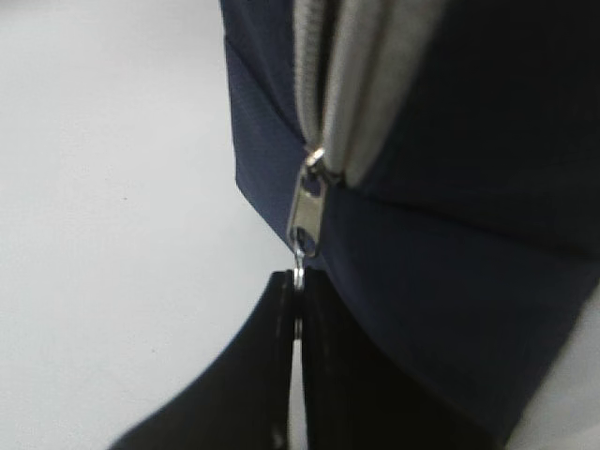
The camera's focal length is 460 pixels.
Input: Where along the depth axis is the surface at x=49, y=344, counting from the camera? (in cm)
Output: Roughly 18.2 centimeters
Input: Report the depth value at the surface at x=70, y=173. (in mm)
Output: Roughly 231 millimeters
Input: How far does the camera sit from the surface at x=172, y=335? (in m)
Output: Roughly 0.182 meters
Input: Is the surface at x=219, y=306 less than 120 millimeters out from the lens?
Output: No
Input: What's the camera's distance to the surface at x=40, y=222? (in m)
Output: Roughly 0.215 meters
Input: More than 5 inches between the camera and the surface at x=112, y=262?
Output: Yes
